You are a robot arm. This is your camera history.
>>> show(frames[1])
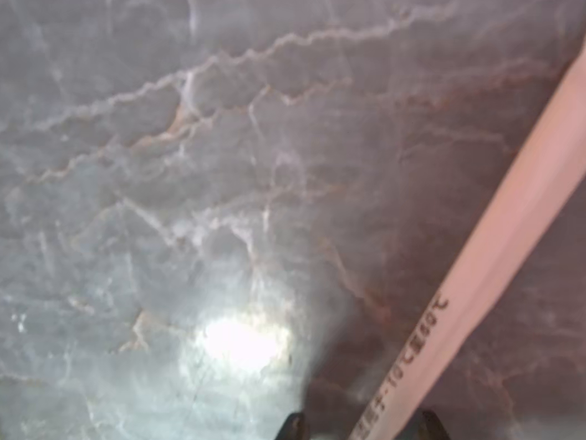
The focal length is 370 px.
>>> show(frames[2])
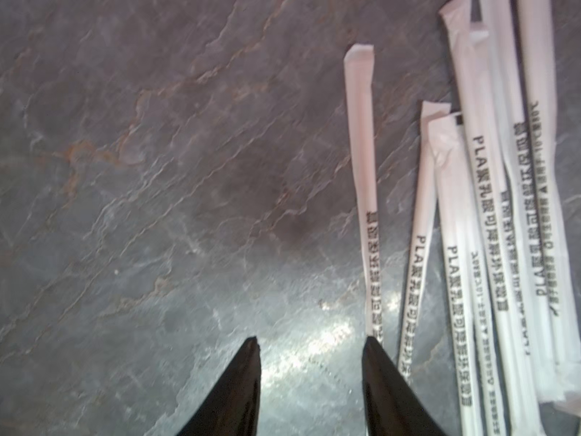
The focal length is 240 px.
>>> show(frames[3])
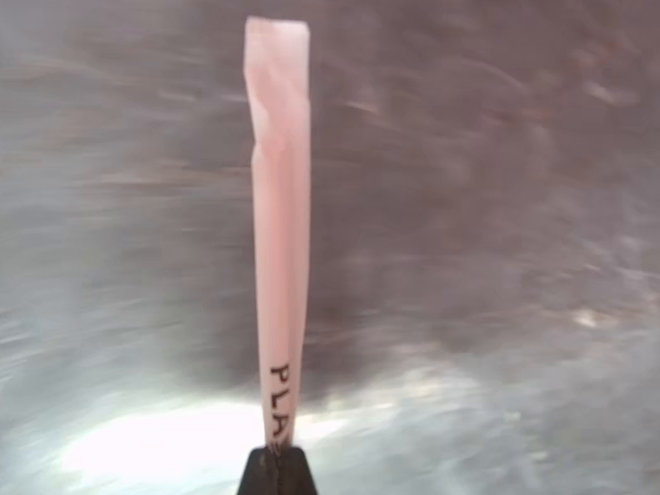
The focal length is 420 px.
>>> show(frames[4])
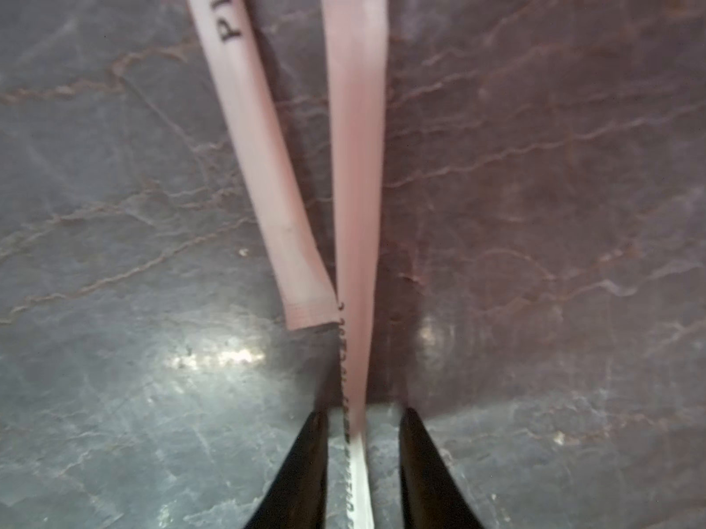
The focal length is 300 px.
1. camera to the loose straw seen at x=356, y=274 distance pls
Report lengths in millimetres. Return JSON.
{"value_mm": 82}
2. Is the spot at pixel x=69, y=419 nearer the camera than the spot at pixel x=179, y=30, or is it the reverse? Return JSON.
{"value": "spot at pixel x=179, y=30"}
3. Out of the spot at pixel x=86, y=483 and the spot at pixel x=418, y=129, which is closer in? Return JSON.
{"value": "spot at pixel x=418, y=129"}
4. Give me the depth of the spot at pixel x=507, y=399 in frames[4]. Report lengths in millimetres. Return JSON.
{"value_mm": 98}
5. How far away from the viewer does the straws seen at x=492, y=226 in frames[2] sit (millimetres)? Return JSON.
{"value_mm": 128}
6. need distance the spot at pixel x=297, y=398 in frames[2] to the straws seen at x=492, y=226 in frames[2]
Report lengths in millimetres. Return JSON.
{"value_mm": 148}
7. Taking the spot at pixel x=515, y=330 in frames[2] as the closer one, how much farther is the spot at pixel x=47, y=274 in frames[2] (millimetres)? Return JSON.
{"value_mm": 24}
